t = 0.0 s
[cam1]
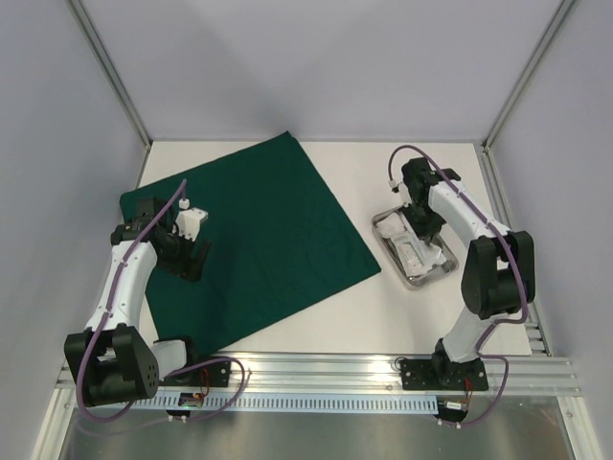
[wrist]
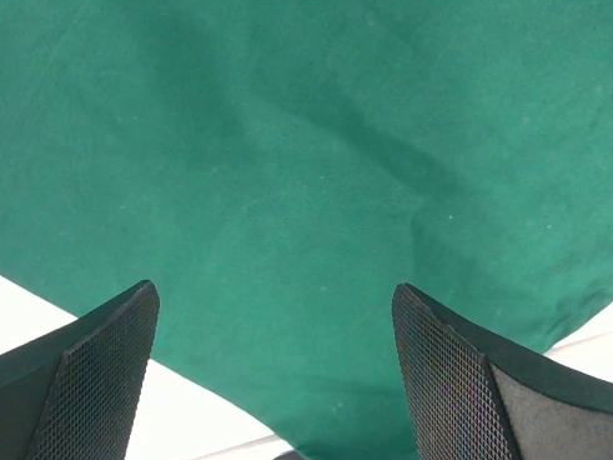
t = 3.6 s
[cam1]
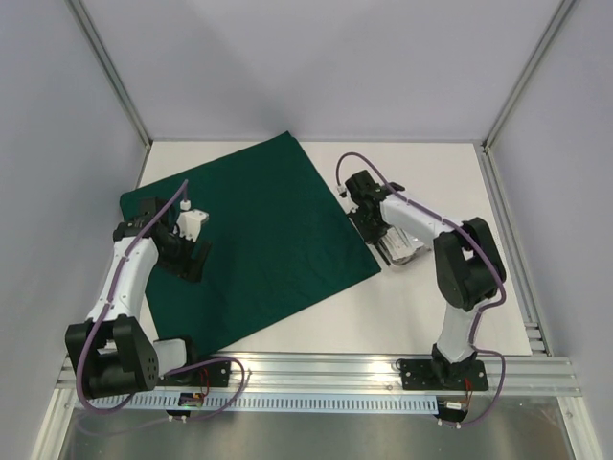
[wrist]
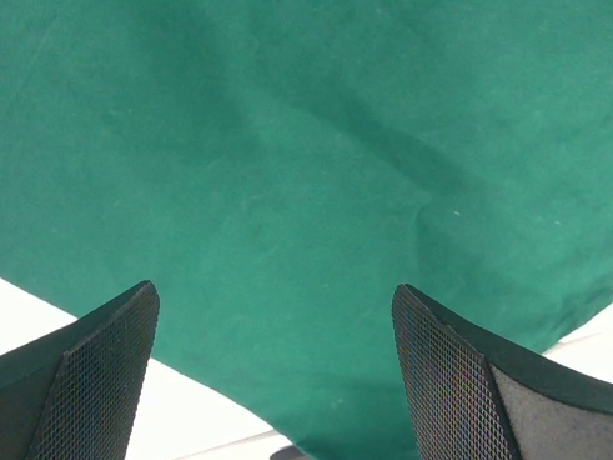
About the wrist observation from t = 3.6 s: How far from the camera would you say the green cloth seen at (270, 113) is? 0.21 m
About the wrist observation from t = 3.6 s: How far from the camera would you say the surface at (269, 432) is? 0.31 m
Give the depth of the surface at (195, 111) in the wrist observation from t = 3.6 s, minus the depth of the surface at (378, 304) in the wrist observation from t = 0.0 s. -0.07 m
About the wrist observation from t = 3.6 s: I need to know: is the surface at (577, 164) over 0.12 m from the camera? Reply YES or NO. YES
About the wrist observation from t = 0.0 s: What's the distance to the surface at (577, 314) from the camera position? 0.28 m
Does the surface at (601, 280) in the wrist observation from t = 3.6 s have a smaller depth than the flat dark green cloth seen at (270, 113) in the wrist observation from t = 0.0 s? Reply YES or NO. NO
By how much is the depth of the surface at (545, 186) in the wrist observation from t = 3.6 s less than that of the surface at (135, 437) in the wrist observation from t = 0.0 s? 0.08 m
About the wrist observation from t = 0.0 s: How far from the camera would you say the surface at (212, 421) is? 0.31 m
